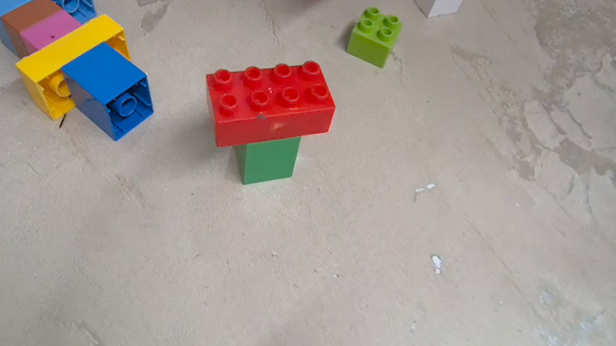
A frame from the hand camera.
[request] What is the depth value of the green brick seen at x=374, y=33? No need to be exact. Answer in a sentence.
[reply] I'd estimate 0.30 m.
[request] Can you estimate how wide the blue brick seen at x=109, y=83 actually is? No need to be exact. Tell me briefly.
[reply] roughly 0.04 m
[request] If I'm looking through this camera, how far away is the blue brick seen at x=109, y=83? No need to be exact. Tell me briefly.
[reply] 0.23 m or so.
